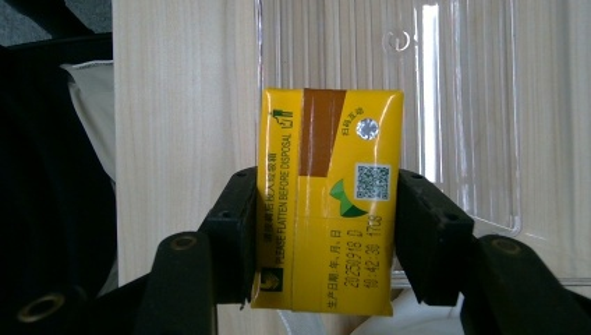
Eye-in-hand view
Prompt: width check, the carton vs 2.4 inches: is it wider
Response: Nope

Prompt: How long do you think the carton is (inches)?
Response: 2.0 inches

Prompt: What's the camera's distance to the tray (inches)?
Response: 7.6 inches

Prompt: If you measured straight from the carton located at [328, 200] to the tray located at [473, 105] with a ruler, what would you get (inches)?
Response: 6.7 inches

